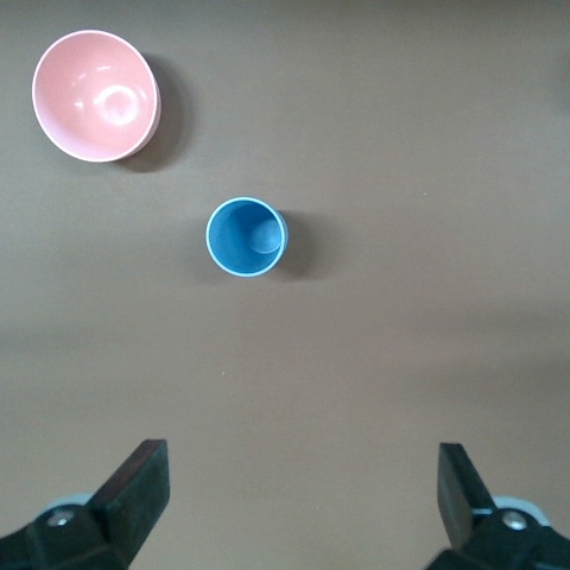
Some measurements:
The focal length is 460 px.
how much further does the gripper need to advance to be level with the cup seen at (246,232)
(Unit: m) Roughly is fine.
0.40 m.
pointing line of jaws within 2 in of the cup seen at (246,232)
Nope.
